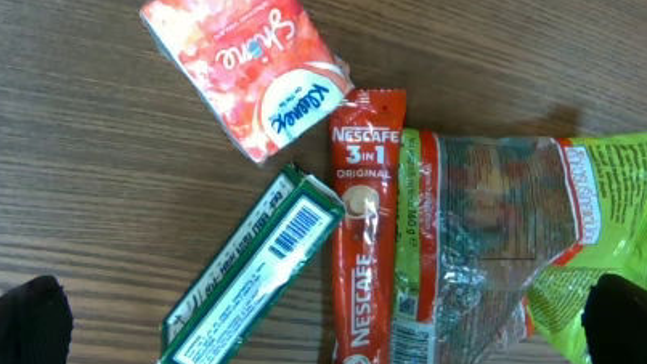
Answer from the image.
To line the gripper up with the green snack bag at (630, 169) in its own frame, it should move 150 mm right and 64 mm down.
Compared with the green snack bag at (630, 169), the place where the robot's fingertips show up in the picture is lower.
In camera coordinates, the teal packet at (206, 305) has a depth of 205 mm.
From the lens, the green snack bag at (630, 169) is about 259 mm away.
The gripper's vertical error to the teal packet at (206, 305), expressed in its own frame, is 84 mm down.
